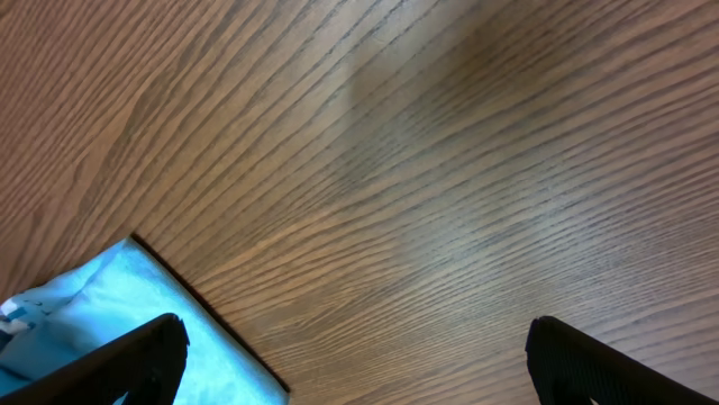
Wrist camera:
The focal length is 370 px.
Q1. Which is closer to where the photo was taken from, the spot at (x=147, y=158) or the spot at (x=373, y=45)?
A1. the spot at (x=373, y=45)

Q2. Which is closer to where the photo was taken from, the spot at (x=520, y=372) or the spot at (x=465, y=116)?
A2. the spot at (x=465, y=116)

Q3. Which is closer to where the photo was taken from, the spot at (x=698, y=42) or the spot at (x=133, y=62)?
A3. the spot at (x=698, y=42)

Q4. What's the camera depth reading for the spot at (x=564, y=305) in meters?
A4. around 0.233m

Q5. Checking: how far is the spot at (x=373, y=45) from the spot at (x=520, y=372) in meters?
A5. around 0.250m

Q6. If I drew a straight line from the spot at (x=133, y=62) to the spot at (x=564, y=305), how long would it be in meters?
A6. around 0.306m

